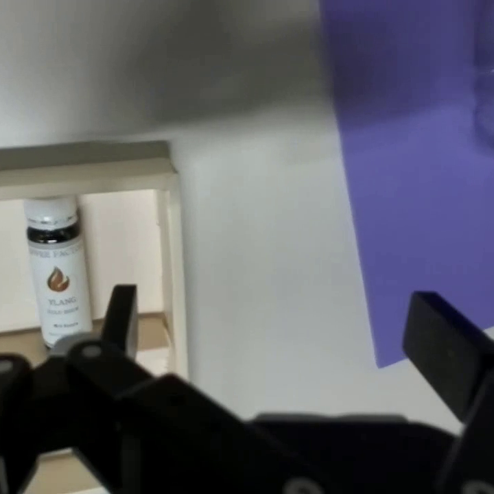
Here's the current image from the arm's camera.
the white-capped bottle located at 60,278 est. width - 0.025 m
